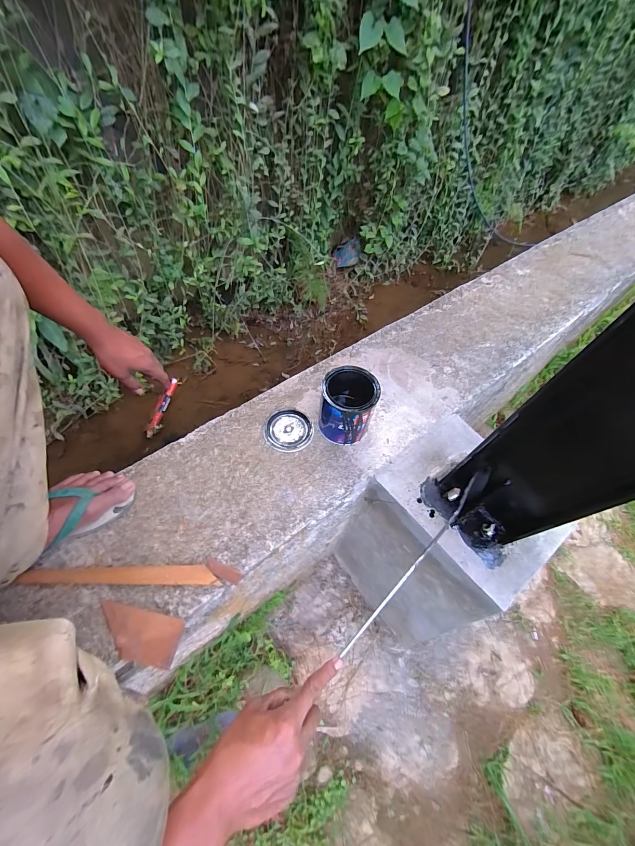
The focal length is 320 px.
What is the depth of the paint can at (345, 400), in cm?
63.6
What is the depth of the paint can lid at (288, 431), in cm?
67.0
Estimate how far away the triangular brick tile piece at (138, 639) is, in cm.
46.8
